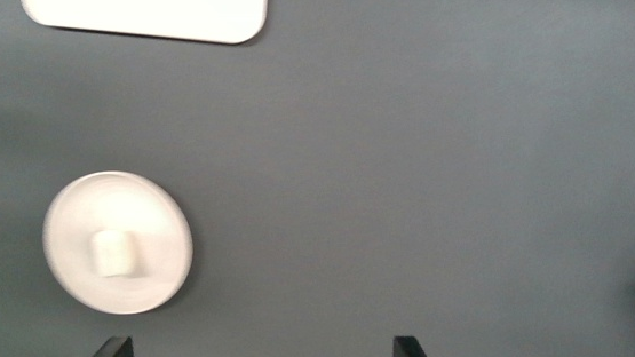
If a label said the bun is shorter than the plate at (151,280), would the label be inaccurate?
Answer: no
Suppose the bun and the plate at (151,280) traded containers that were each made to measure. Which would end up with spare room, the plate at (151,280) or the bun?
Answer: the bun
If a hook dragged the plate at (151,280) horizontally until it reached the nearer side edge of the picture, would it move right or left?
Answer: left
